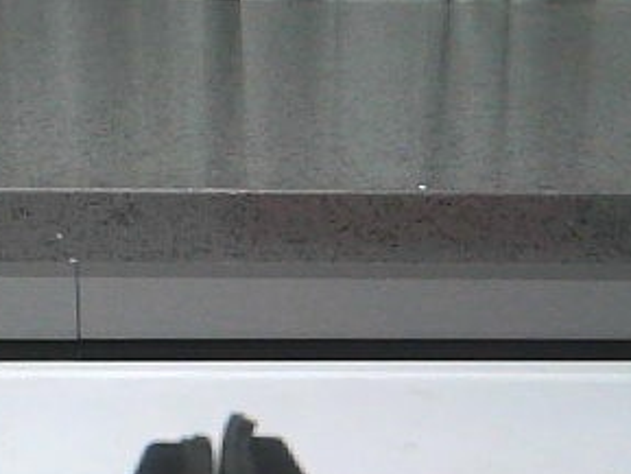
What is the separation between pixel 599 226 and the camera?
55.9 centimetres

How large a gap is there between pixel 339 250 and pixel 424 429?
0.10m

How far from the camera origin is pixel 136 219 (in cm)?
53.4

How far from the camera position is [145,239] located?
21.20 inches

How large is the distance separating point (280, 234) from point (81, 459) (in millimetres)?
152

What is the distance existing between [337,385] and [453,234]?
0.318 feet

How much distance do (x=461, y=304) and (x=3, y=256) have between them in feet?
0.79

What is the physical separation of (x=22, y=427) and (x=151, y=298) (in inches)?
3.91

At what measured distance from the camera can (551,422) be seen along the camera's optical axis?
53.2 centimetres

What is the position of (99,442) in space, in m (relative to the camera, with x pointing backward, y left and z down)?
(-0.490, 0.101, 0.096)

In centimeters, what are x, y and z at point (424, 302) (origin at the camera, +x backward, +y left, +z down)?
(-57.6, -5.8, 3.5)

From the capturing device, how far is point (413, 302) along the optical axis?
57.6 centimetres

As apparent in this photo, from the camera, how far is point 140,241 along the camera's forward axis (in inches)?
21.21

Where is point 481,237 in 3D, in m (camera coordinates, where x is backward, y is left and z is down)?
(-0.557, -0.084, 0.000)

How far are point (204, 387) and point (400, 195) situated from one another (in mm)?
139

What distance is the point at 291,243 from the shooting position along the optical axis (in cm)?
54.8

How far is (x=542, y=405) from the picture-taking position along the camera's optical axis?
21.53 inches

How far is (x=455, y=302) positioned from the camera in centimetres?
57.7
